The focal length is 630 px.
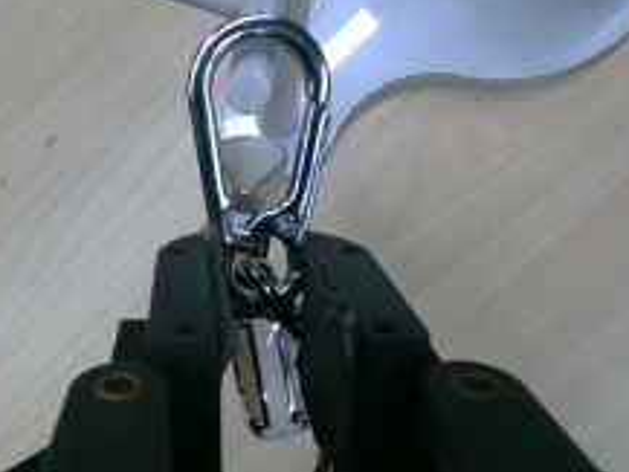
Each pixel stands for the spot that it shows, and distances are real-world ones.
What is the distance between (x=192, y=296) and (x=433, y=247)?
24.4 cm

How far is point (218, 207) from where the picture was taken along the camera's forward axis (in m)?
0.12

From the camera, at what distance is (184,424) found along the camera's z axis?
7.8 centimetres

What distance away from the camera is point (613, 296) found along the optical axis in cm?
32.2

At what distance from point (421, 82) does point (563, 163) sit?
3.07 inches

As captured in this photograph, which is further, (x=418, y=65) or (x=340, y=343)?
(x=418, y=65)

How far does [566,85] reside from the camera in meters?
0.33

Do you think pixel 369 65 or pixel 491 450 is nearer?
pixel 491 450

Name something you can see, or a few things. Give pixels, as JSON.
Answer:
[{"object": "shiny steel carabiner", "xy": [256, 128]}]

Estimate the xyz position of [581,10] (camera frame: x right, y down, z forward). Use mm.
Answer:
(121, -105, 316)

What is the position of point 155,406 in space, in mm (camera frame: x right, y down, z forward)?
(-17, 19, 67)

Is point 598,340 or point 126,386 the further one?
point 598,340

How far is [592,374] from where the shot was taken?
31.9 cm

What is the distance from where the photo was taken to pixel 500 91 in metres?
0.33

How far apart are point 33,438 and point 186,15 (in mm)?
235

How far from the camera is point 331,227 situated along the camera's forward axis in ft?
1.05

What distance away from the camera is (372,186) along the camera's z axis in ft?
1.05

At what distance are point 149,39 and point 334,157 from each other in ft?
0.38
